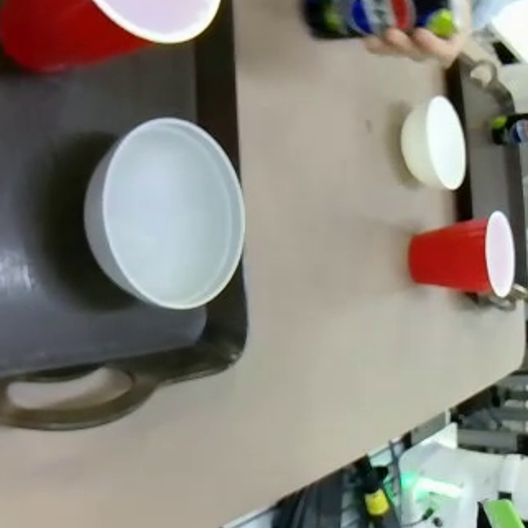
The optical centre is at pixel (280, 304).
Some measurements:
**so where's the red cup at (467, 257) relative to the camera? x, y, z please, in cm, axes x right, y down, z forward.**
(20.4, -5.1, 63.0)

